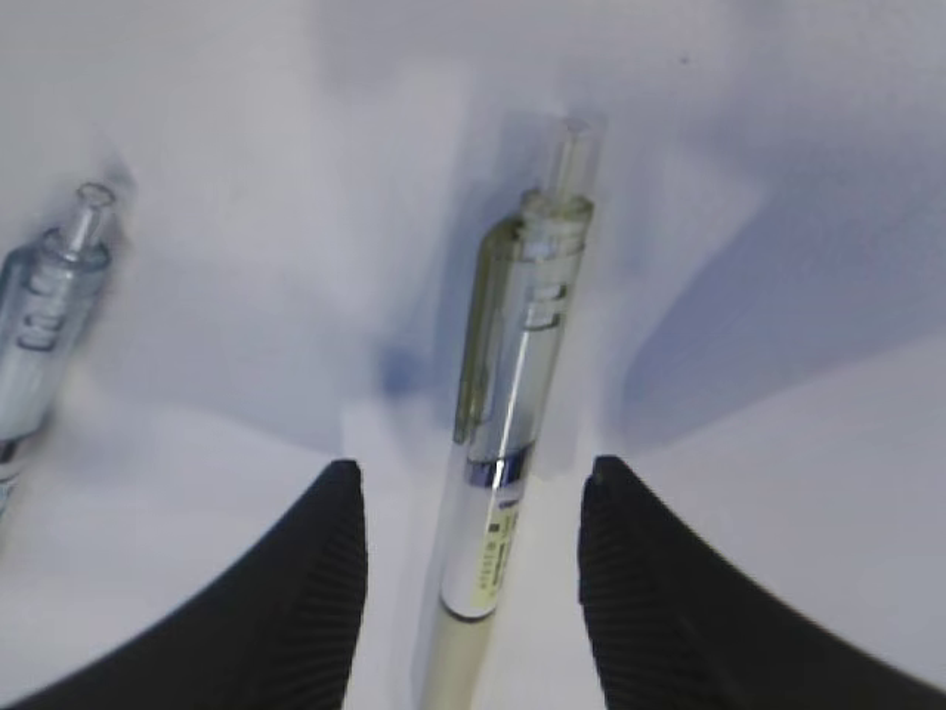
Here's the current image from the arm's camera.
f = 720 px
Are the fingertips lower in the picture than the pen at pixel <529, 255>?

Yes

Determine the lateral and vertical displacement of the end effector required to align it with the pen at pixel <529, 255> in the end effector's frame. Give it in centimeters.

Right 0.9cm / up 3.8cm

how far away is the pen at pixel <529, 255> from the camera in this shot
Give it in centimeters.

Approx. 10.8cm

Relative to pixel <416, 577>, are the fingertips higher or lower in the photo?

Higher

